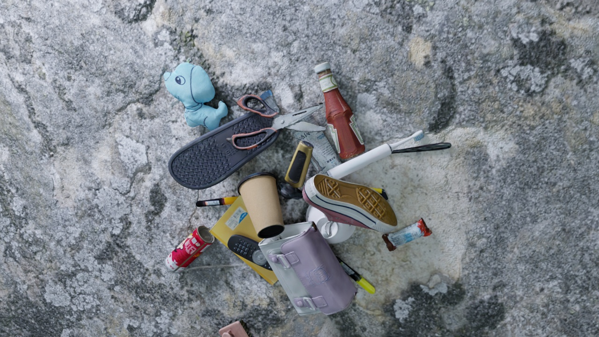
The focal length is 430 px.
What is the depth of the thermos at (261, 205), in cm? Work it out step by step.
Edges: (252, 174), (277, 235)
Physical size parallel to the image plane ≈ 14.6 cm
Apparent size = √((277 - 252)² + (235 - 174)²) = 66 px
Distance = focal length × physical size / apparent size = 430 × 14.6 / 66 = 95.1 cm
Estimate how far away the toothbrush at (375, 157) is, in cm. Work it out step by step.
Edges: (329, 176), (423, 131)
Physical size parallel to the image plane ≈ 21.7 cm
Apparent size = √((423 - 329)² + (176 - 131)²) = 104 px
Distance = focal length × physical size / apparent size = 430 × 21.7 / 104 = 89.7 cm
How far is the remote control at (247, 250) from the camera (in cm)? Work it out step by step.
Edges: (228, 247), (271, 269)
Physical size parallel to the image plane ≈ 11.6 cm
Apparent size = √((271 - 228)² + (269 - 247)²) = 48 px
Distance = focal length × physical size / apparent size = 430 × 11.6 / 48 = 103.9 cm
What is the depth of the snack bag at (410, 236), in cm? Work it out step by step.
Edges: (385, 243), (427, 226)
Physical size parallel to the image plane ≈ 10.0 cm
Apparent size = √((427 - 385)² + (243 - 226)²) = 45 px
Distance = focal length × physical size / apparent size = 430 × 10.0 / 45 = 95.6 cm
